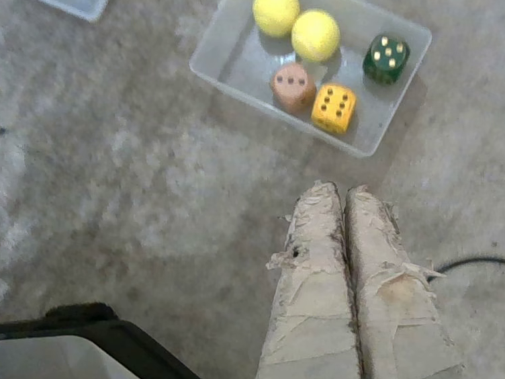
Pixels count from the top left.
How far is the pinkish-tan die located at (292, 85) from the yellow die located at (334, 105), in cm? About 6 centimetres, straight-line.
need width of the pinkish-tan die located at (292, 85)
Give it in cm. I'd say 5 centimetres.
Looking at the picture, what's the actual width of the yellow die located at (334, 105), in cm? Probably around 5 centimetres.
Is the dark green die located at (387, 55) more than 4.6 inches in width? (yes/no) no
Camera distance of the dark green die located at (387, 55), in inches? Depth: 22 inches.
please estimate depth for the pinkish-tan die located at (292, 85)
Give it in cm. About 57 centimetres.
